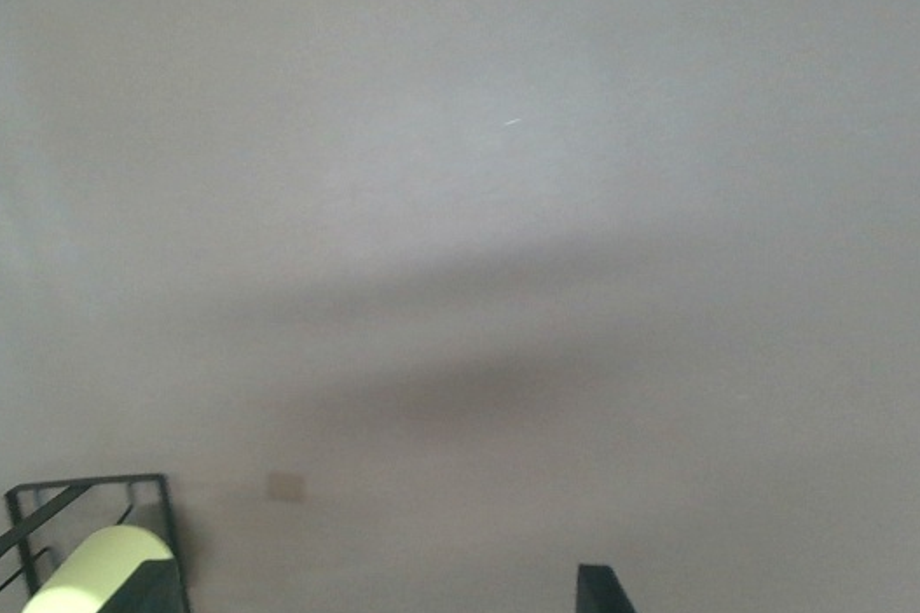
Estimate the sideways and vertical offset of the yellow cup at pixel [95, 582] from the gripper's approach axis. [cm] The sideways and vertical offset from the gripper's axis to the yellow cup at pixel [95, 582] is 19.8cm left and 12.8cm down.
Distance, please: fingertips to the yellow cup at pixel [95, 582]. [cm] The gap between the jaw tips and the yellow cup at pixel [95, 582] is about 34.2cm.
